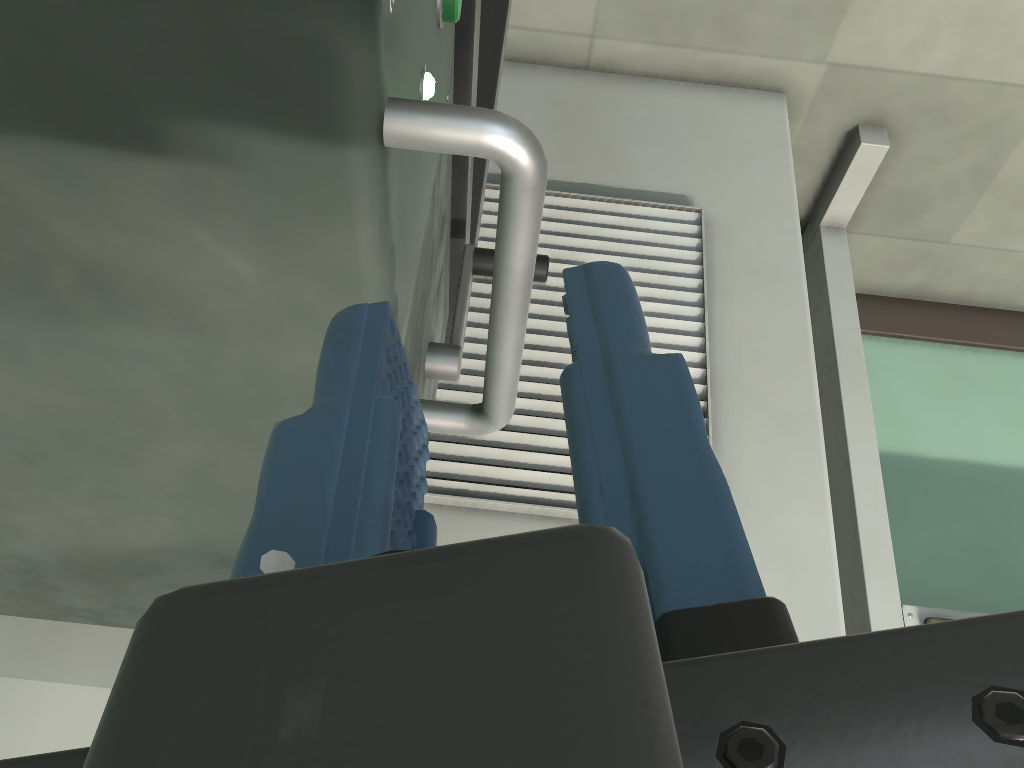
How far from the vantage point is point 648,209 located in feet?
3.550

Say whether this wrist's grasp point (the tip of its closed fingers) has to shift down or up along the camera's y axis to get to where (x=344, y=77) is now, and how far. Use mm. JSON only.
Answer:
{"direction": "up", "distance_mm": 63}

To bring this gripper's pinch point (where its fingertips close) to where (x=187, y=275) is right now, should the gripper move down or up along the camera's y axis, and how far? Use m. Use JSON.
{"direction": "up", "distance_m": 0.026}

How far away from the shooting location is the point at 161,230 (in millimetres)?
255

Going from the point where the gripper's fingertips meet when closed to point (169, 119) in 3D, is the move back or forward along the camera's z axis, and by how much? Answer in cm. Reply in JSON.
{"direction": "forward", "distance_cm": 6.3}

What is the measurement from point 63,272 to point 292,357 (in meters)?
0.072

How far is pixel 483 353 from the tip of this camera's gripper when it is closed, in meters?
0.804

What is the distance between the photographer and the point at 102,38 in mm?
203

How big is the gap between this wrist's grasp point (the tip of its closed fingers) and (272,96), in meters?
0.096

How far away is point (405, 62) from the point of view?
0.318m

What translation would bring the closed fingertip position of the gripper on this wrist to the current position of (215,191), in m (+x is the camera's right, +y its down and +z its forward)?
(-0.073, -0.045, 0.082)

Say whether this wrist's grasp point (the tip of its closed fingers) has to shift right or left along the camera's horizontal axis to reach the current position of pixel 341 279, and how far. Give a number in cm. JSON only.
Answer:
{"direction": "left", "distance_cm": 4.5}

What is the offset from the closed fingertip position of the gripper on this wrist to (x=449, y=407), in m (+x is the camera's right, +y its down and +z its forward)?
(-0.020, 0.014, 0.184)

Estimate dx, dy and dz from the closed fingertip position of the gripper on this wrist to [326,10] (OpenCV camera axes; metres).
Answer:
(-0.035, -0.072, 0.034)

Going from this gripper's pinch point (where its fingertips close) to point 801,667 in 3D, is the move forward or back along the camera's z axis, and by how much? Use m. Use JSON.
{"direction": "back", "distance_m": 0.088}

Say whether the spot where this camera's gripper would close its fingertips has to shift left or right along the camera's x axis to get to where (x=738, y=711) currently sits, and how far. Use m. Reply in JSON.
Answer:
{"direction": "right", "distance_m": 0.020}

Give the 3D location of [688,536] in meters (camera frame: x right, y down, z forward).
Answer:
(0.018, 0.016, 0.096)

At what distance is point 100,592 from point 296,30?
1.376 ft

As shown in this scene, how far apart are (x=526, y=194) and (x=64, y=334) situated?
167mm

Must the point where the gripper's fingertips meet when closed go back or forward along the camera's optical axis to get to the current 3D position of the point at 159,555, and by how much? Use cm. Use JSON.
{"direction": "forward", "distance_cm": 30.6}
